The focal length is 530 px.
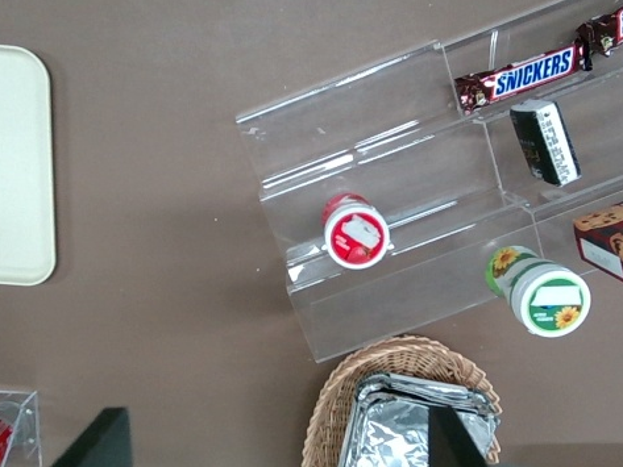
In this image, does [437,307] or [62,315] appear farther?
[62,315]

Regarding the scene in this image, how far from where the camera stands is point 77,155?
565 mm

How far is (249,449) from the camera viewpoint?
649 mm

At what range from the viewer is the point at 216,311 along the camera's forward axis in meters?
0.606

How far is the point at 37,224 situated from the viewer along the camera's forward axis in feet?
1.906

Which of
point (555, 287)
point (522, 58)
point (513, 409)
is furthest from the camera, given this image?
point (513, 409)

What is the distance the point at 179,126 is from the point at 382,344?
1.078 feet

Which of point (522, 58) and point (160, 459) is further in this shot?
point (160, 459)

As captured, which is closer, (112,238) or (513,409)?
(112,238)

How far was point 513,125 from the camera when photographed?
517 millimetres

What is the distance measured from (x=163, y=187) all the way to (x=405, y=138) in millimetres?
266

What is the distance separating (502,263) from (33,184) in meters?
0.486

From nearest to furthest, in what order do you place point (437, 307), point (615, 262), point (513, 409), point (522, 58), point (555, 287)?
point (555, 287) → point (615, 262) → point (437, 307) → point (522, 58) → point (513, 409)

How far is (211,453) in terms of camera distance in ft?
2.132

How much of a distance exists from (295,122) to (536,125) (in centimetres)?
23.6

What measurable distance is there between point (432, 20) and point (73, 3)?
361 millimetres

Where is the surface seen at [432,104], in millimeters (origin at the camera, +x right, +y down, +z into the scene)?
(128, -136, 550)

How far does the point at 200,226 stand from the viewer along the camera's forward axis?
0.583 m

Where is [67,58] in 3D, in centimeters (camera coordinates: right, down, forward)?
(-24.9, -17.9, 54.0)

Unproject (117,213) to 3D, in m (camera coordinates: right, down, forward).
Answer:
(-0.213, -0.022, 0.580)

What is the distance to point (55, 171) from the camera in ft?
1.867

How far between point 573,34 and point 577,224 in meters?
0.211

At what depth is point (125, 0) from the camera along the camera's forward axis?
1.723ft
